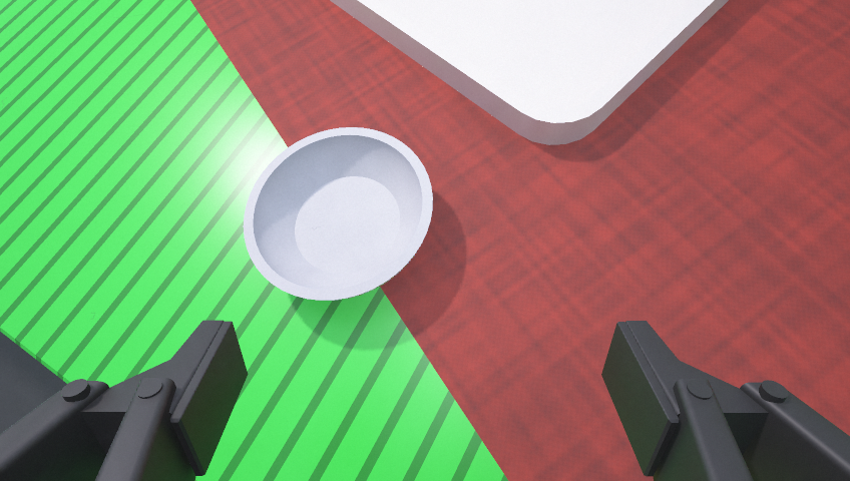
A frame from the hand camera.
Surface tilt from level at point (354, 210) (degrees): 0
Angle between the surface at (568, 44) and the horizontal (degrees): 0
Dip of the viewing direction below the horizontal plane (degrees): 65
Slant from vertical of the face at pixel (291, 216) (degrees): 50
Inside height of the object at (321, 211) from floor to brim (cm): 1.6
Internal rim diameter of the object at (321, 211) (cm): 7.3
